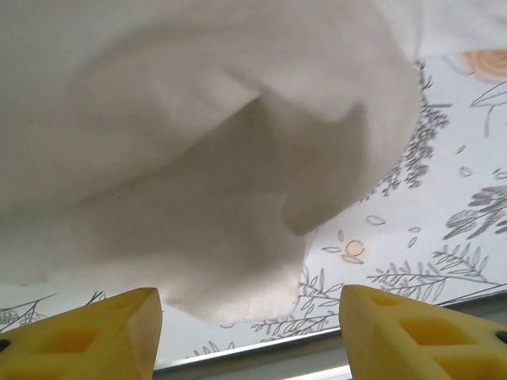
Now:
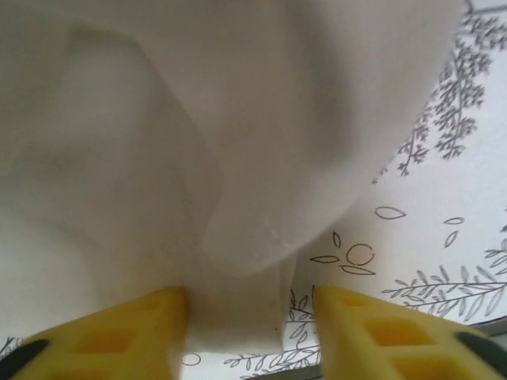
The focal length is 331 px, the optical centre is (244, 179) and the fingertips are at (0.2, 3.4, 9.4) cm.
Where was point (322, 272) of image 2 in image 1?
[329, 259]
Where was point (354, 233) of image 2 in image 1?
[352, 232]
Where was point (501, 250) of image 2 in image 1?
[443, 253]
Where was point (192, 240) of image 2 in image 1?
[251, 217]
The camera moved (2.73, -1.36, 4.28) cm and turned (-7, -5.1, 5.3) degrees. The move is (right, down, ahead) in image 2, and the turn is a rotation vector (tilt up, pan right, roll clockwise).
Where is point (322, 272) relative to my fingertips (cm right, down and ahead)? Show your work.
In image 1: (329, 259)
Lens distortion: small
With the camera's turn undone = (329, 259) rotated by (7, 5.1, -5.3) degrees = (364, 209)
Parallax in y = 209 − 272 = -63 px
Pixels from centre = 209 − 179 = 30 px
Depth = (focal length × move down − pixels from centre × move ahead) ÷ parallax = (331 × (-1.36) − 30 × 4.28) ÷ (-63) = (-450.16 − 128.4) ÷ (-63) = -578.56 ÷ (-63) = 9.2 cm
Right of the camera = (x − centre x) × depth ÷ focal length = (322 − 244) × 9.2 ÷ 331 = 2.2 cm
Down from the camera = (y − centre y) × depth ÷ focal length = (272 − 179) × 9.2 ÷ 331 = 2.6 cm
Offset = (right, down, depth) − fingertips = (2.2, 2.6, 9.2) − (0.2, 3.4, 9.4) = (2.0, -0.8, -0.2) cm
Would closing now pinch that exact spot? maybe
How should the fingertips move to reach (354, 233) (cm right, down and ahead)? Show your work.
In image 1: (352, 232)
Lens distortion: small
With the camera's turn undone = (352, 232) rotated by (7, 5.1, -5.3) degrees = (387, 180)
Parallax in y = 180 − 233 = -53 px
Pixels from centre = 180 − 179 = 1 px
Depth = (focal length × move down − pixels from centre × move ahead) ÷ parallax = (331 × (-1.36) − 1 × 4.28) ÷ (-53) = (-450.16 − 4.28) ÷ (-53) = -454.44 ÷ (-53) = 8.6 cm
Right of the camera = (x − centre x) × depth ÷ focal length = (354 − 244) × 8.6 ÷ 331 = 2.9 cm
Down from the camera = (y − centre y) × depth ÷ focal length = (233 − 179) × 8.6 ÷ 331 = 1.4 cm
Offset = (right, down, depth) − fingertips = (2.9, 1.4, 8.6) − (0.2, 3.4, 9.4) = (2.7, -2.0, -0.8) cm
Would closing now pinch that exact spot? no
